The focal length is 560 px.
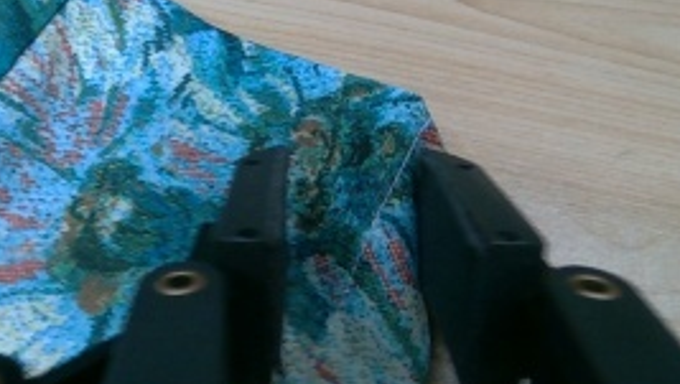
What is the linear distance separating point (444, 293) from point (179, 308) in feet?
0.12

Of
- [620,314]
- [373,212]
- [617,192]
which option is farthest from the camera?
[617,192]

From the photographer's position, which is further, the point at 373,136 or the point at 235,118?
the point at 235,118

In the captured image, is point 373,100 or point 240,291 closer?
point 240,291

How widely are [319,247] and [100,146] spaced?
59mm

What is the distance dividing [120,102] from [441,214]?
0.264ft

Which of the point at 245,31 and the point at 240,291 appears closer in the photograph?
the point at 240,291

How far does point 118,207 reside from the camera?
0.11 metres

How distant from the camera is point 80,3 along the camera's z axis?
128mm

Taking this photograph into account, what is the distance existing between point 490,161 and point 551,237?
21 millimetres

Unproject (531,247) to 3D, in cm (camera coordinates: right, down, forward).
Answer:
(2.3, 0.7, 6.9)

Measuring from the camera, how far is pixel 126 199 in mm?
114

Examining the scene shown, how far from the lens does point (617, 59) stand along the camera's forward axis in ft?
0.47

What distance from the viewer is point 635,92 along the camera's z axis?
13.7 centimetres

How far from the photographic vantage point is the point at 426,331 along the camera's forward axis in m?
0.09

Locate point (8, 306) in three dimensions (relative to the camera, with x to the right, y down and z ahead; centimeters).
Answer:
(-6.1, 2.1, 9.9)

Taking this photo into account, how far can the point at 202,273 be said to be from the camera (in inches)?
2.71

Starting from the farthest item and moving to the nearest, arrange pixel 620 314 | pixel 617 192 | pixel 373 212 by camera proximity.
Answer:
pixel 617 192, pixel 373 212, pixel 620 314

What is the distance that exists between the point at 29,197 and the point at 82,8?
49 millimetres

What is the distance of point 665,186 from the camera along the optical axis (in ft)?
0.41

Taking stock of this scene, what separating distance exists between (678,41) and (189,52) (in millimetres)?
125

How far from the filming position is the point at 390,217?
0.09m

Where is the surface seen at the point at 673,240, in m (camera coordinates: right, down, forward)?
(0.068, 0.010, 0.118)
